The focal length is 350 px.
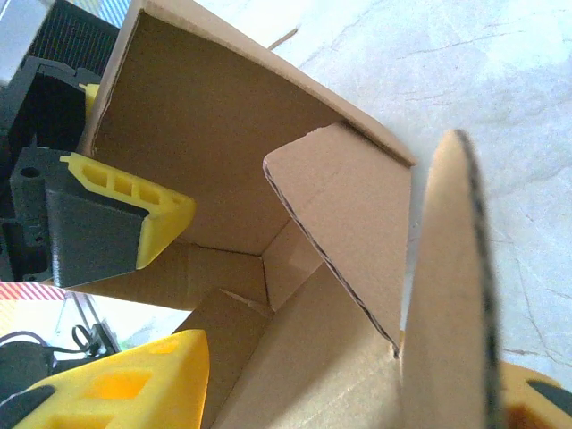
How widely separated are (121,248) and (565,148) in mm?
203

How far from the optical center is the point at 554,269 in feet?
0.500

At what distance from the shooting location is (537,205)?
6.35 inches

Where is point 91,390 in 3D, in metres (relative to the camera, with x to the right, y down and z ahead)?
(-0.035, 0.032, 0.064)

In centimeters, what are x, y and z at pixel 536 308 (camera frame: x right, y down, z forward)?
(11.3, 4.1, 15.4)

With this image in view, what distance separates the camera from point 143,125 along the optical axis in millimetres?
169

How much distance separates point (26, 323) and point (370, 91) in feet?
2.549

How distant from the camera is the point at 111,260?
0.156m

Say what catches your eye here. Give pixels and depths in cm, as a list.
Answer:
- wall (206,134): 18.9 cm

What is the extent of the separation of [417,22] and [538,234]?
0.153m

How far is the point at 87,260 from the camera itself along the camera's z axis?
15.1 cm

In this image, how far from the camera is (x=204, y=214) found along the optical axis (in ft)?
0.777

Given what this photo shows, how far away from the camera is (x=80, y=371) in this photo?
69mm

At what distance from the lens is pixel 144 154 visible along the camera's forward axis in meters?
0.183

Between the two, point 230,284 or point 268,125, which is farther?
point 230,284

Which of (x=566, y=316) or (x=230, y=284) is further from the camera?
(x=230, y=284)

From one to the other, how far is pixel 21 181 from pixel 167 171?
83mm

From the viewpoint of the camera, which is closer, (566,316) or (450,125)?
(566,316)
